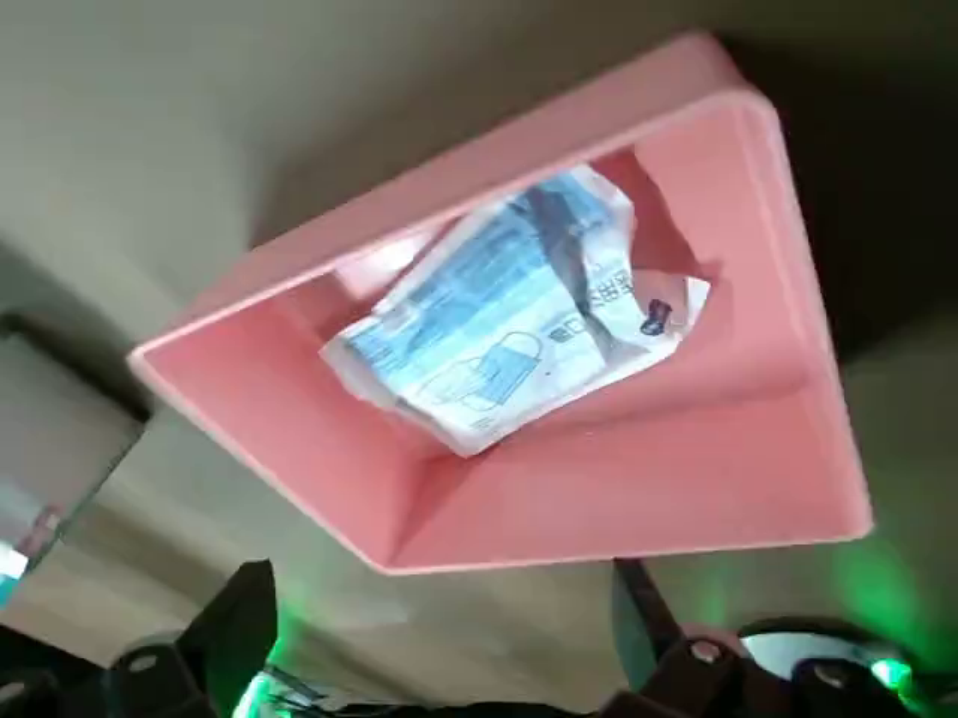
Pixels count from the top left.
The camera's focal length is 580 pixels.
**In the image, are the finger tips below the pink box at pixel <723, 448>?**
Yes.

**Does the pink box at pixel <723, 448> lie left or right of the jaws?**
Right, judging by the image.

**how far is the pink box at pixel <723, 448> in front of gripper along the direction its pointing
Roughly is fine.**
Approx. 8 inches.

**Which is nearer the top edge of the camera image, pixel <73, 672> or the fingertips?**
The fingertips are closer to the top edge than pixel <73, 672>.

